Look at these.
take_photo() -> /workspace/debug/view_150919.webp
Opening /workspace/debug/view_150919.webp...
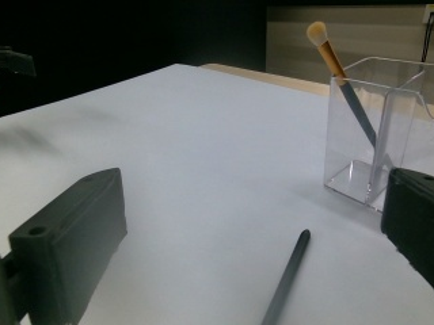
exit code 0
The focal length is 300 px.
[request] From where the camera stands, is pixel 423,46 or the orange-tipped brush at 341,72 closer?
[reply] The orange-tipped brush at 341,72.
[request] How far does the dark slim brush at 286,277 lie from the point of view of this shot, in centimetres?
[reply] ~18.6 cm.
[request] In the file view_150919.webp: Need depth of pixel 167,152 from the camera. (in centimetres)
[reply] ~34.9 cm.
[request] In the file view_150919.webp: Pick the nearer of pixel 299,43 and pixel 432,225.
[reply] Pixel 432,225.
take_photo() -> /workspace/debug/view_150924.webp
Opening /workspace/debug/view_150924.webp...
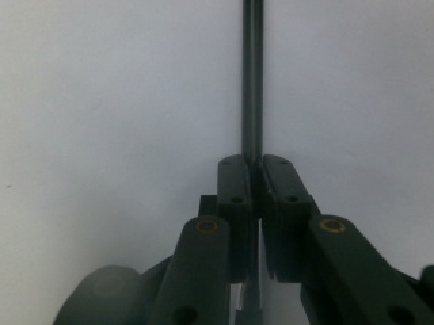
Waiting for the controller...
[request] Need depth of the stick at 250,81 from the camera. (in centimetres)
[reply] ~10.6 cm.
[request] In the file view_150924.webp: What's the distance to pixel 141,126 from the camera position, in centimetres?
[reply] ~11.2 cm.
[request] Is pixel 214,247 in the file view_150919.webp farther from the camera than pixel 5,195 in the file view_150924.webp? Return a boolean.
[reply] True
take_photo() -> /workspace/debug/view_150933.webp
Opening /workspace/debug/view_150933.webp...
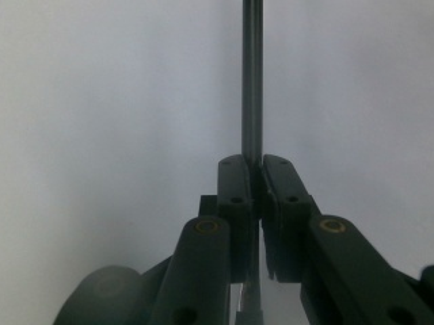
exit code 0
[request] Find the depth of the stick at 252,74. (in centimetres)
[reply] ~9.1 cm.
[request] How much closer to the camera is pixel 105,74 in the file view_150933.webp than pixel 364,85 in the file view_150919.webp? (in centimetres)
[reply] 4.8 cm.
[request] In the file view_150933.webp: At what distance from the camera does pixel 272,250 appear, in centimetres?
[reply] ~7.6 cm.
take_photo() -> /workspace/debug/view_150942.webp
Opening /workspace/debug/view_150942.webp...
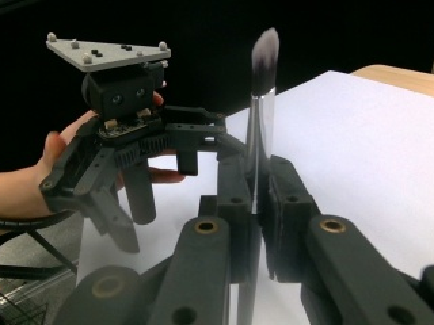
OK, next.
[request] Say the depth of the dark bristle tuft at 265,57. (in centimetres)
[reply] ~8.5 cm.
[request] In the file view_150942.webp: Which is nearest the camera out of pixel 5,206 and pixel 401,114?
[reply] Pixel 5,206.
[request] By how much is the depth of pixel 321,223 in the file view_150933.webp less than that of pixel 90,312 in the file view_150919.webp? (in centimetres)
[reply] 11.9 cm.
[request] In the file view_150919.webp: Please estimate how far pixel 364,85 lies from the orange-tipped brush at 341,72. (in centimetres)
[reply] ~2.2 cm.
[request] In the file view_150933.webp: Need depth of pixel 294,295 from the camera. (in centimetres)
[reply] ~12.5 cm.
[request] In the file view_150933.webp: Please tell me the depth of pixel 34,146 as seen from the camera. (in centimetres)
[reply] ~14.5 cm.
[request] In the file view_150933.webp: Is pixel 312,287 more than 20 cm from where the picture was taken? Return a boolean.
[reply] False
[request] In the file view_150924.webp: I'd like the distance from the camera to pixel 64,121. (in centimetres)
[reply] ~11.3 cm.
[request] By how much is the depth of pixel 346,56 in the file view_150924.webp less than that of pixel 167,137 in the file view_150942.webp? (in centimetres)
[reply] 13.3 cm.
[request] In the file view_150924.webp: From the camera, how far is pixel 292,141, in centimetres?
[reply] ~10.8 cm.
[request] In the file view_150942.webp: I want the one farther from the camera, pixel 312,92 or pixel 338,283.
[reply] Pixel 312,92.
